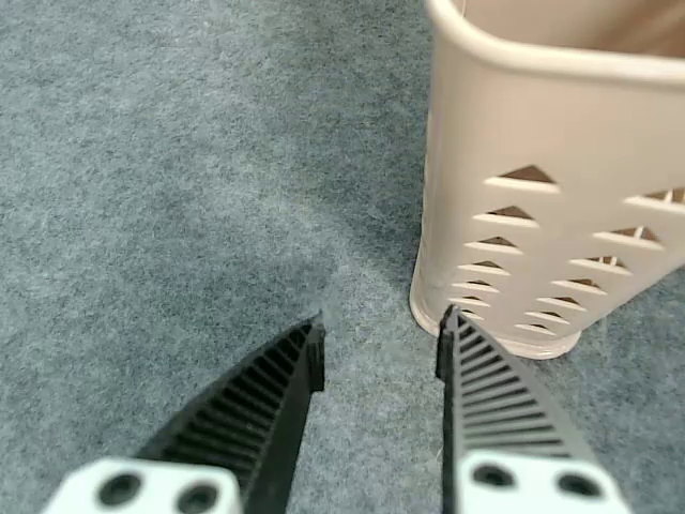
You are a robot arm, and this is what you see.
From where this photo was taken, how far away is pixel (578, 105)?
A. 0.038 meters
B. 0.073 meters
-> B
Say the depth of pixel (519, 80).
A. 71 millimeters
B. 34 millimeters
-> A
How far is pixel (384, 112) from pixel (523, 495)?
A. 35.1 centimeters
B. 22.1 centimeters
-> B
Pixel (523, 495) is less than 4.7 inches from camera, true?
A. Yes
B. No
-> A
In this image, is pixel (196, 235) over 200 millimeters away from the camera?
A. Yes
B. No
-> A
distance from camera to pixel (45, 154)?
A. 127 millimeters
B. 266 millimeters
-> B
